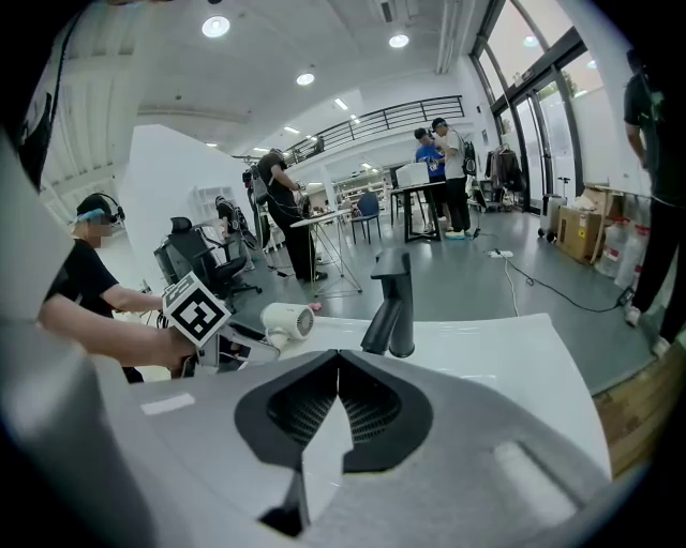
What distance is the hair dryer near (x=287, y=319) from the camera at (meters)?

The depth is 0.31 m.

Is the point at (x=226, y=177) at less than 6 m from the camera?

yes

Please report the distance between the lens and the point at (x=396, y=234). Give it in meters.

Maybe 2.53 m.

